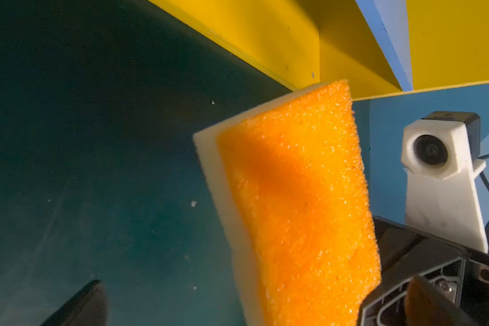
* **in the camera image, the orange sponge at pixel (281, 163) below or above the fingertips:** above
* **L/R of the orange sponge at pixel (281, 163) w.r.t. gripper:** right
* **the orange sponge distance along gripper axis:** 32 mm
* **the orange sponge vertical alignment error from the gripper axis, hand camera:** 24 mm up
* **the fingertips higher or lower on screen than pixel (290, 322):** higher
